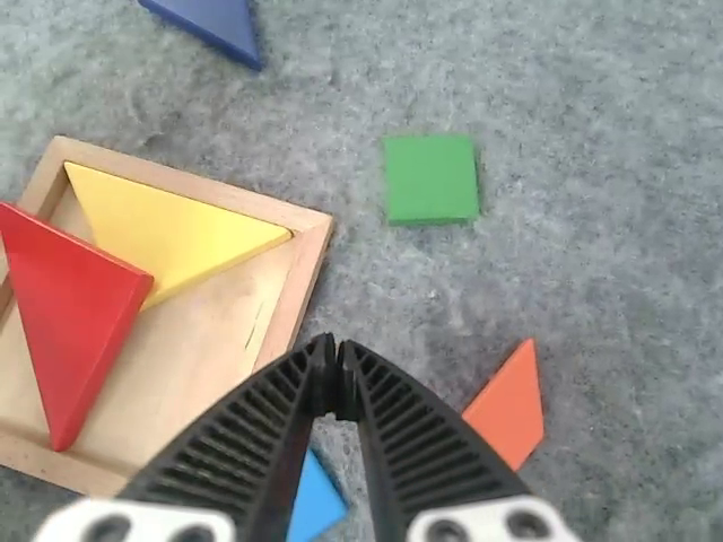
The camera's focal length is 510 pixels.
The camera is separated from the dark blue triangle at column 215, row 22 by 8.9 inches.
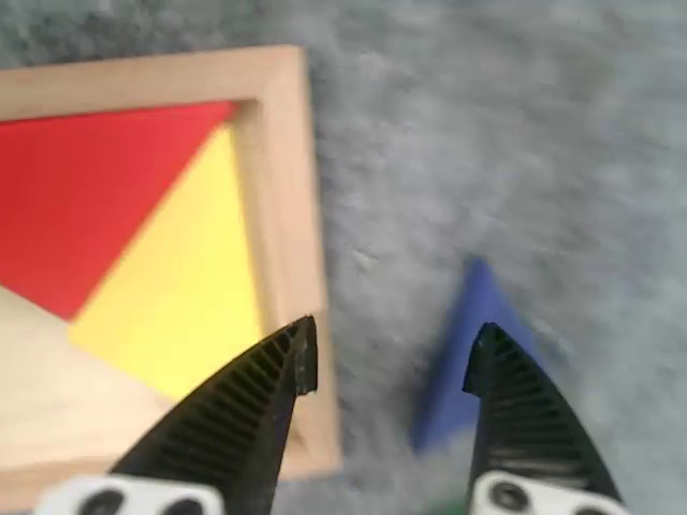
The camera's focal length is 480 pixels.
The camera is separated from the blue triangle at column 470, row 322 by 5.5 inches.
